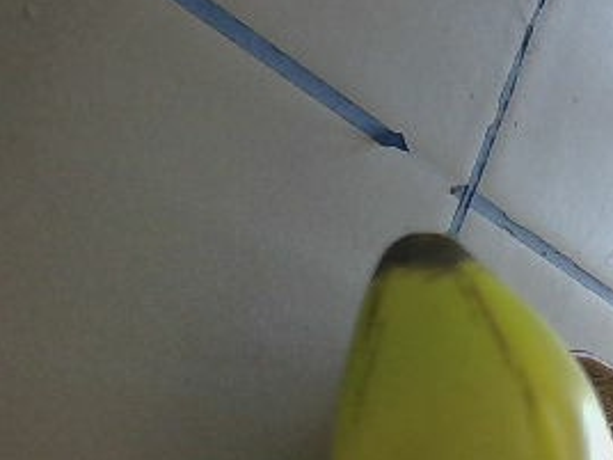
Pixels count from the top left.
What's the depth of the spot at pixel column 92, row 122 in this frame? In centimeters, please. Use a full sentence. -> The picture puts the spot at pixel column 92, row 122 at a depth of 43.9 cm.
Can you estimate how far the spot at pixel column 85, row 381 is from the spot at pixel column 19, row 83? In centimeters, please. Use a full sentence. -> The distance separating the spot at pixel column 19, row 83 and the spot at pixel column 85, row 381 is roughly 13.3 cm.
Tell me the distance between the spot at pixel column 165, row 21 and the spot at pixel column 307, row 323. In centimeters, please. Use a full sentence. -> The straight-line distance between the spot at pixel column 165, row 21 and the spot at pixel column 307, row 323 is 18.6 cm.
Can you tell if the spot at pixel column 165, row 21 is more than 20 cm away from the camera? -> Yep.
In terms of distance to the camera, which is greater: the spot at pixel column 307, row 323 or the spot at pixel column 19, row 83? Use a full sentence. -> Between the spot at pixel column 307, row 323 and the spot at pixel column 19, row 83, the one lying at greater depth is the spot at pixel column 307, row 323.
